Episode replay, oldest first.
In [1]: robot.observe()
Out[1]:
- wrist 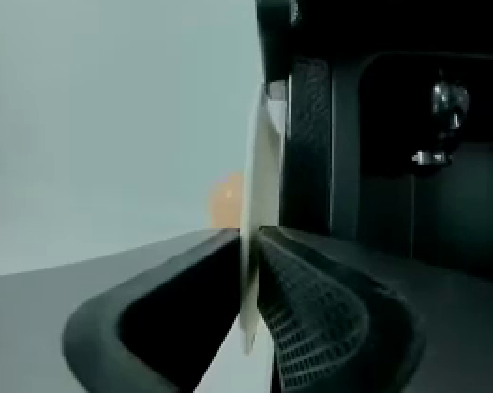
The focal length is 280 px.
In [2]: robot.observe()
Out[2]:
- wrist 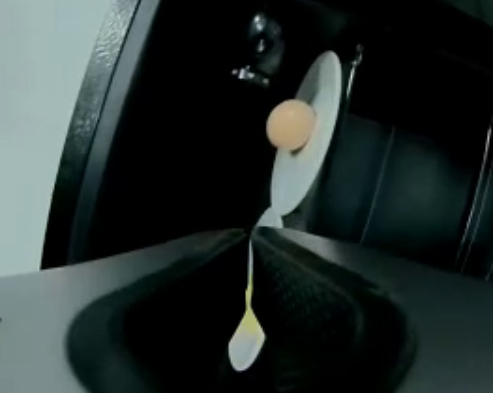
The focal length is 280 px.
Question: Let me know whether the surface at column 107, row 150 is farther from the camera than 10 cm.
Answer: Yep.

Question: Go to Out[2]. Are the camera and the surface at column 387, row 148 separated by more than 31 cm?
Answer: Yep.

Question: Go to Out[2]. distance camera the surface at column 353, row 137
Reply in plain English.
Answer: Somewhere near 49.5 cm.

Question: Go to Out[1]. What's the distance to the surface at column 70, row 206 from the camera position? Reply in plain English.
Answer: Approximately 104.2 cm.

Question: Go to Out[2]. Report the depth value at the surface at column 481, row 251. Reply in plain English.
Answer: 59.3 cm, roughly.

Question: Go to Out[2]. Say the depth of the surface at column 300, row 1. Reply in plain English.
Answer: Around 15.3 cm.

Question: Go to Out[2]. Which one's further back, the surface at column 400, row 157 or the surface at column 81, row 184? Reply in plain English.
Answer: It's the surface at column 400, row 157.

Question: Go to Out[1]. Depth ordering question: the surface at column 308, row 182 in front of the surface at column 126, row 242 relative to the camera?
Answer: Yep.

